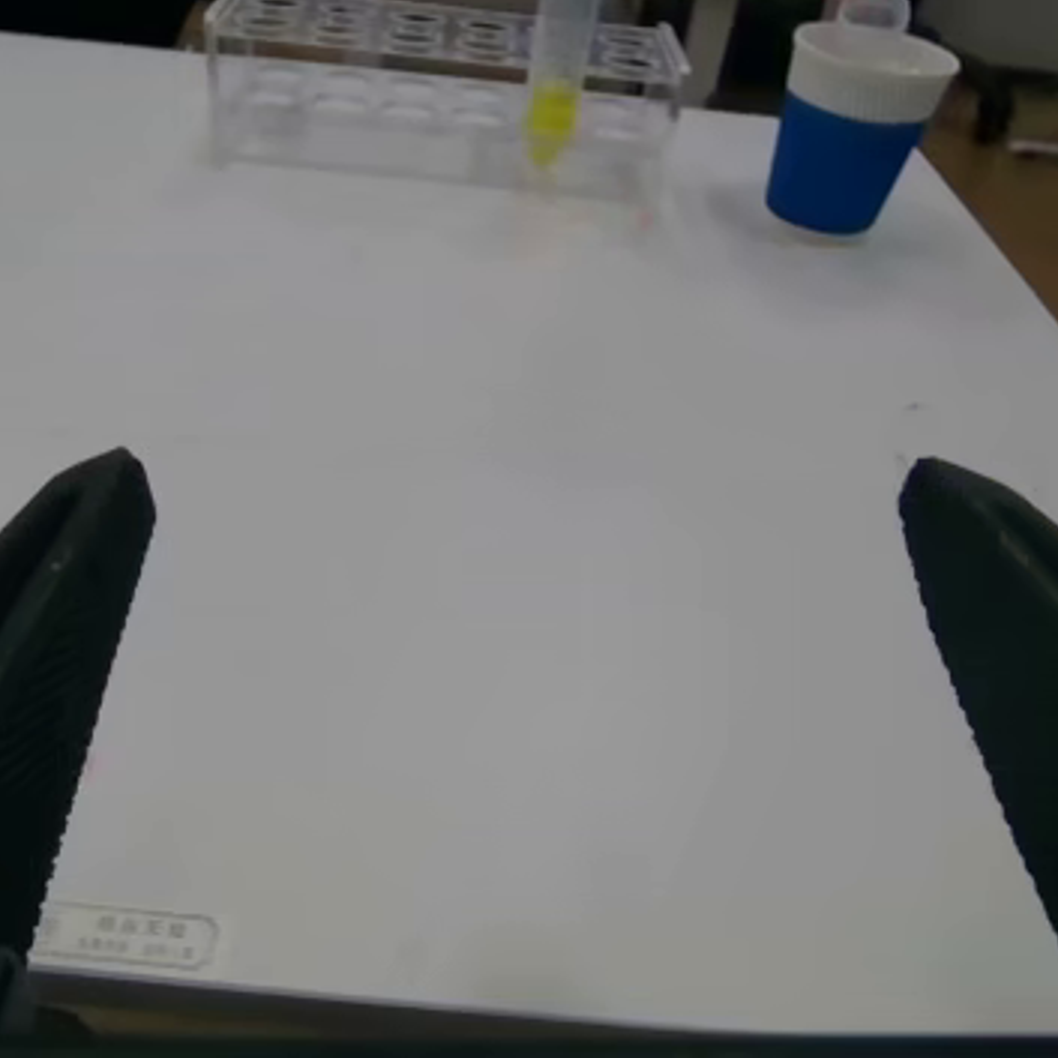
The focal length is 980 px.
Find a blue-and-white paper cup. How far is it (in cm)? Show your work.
Location: (870, 73)
Endpoints: (783, 118), (916, 142)
Apparent size = √((916 − 783)² + (142 − 118)²) = 135 px
True size ≈ 6.4 cm
Distance = focal length × true size ÷ apparent size = 980 × 6.4 ÷ 135 = 46.5 cm
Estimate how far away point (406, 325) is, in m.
0.415
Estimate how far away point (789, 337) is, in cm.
43.6
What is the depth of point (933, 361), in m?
0.431
